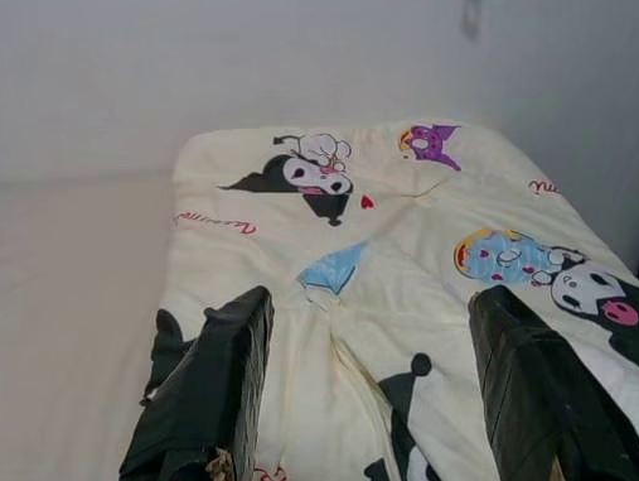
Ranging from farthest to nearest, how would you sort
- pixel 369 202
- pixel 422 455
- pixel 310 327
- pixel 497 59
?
pixel 497 59, pixel 369 202, pixel 310 327, pixel 422 455

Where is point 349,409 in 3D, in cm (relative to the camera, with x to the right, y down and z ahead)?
(2.3, 13.1, 39.4)

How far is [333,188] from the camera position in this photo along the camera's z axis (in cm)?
79.8

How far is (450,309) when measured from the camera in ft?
1.375

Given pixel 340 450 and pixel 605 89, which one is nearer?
pixel 340 450

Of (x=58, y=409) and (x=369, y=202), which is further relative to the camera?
(x=369, y=202)

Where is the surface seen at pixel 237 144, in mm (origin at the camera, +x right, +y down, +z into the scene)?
(-139, -162, 867)

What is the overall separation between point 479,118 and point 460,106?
1.83 inches

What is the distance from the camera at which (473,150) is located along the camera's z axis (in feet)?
2.838

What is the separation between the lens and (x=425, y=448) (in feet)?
1.202

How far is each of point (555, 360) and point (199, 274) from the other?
0.573m

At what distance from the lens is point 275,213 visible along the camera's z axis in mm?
725

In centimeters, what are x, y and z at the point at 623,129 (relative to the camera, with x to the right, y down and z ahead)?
(60.2, -22.0, 100.7)

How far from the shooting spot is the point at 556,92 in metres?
0.954

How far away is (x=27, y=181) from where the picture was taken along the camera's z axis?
3.088 ft

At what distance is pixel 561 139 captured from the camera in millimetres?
1007

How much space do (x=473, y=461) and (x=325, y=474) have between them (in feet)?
0.355

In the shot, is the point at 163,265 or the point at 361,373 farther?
the point at 163,265

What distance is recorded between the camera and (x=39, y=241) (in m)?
0.785

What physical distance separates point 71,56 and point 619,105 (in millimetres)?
998

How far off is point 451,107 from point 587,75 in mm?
258

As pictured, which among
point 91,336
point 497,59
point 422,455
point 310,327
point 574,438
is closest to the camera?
point 574,438

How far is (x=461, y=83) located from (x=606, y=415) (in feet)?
3.088
